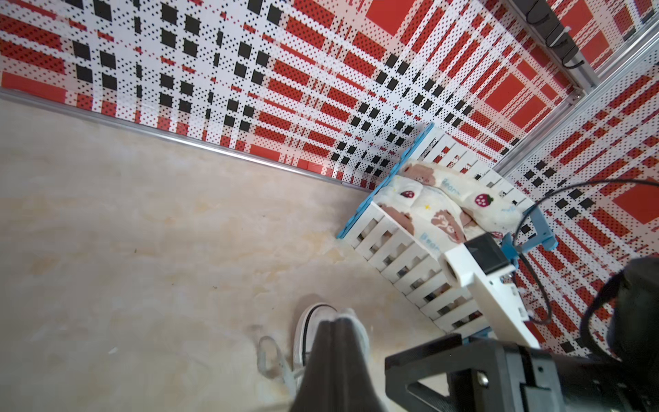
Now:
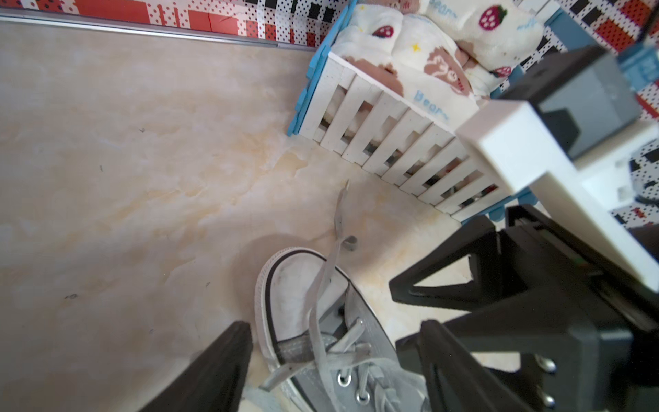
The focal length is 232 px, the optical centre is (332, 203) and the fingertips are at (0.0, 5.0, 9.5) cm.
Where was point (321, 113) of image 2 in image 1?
[360, 231]
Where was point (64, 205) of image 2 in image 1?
[223, 242]
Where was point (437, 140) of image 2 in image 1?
[432, 266]
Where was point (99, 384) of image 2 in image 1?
[213, 336]
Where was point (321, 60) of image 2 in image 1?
[366, 204]
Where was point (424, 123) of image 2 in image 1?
[423, 253]
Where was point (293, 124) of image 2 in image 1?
[341, 233]
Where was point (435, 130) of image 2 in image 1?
[431, 259]
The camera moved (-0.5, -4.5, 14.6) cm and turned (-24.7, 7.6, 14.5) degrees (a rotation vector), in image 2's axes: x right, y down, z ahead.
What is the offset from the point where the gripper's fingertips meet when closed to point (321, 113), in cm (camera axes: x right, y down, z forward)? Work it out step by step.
Same point in image 1: (360, 231)
Lens distortion: small, but non-square pixels can throw off triangulation
Depth by eye: about 26.9 cm
Right of the camera: about -1.3 cm
Down from the camera: about -9.8 cm
Offset = (right, down, depth) - fingertips = (-1.3, -9.8, 26.9) - (0.0, 5.0, 9.5) = (-1.3, -14.8, 17.4) cm
Between the fingers? no
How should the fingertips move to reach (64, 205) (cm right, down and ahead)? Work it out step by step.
Same point in image 1: (223, 242)
Lens distortion: small
Corrected for the turn = (223, 242) rotated by (24.7, -7.6, -14.5) degrees = (185, 173)
Parallax in x = 185 - 64 = 121 px
Pixels from centre = 185 - 332 = -147 px
Depth = (focal length * move right - pixels from centre * move ahead) / parallax = (232 * (-0.5) - (-147) * 14.6) / 121 = (-116 - (-2146.2)) / 121 = 2030.2 / 121 = 16.8 cm
Right of the camera: about -19.6 cm
Down from the camera: about 0.1 cm
Offset = (right, down, depth) - fingertips = (-19.6, 0.1, 16.8) - (0.0, 5.0, 9.5) = (-19.6, -4.9, 7.3) cm
Between the fingers? no
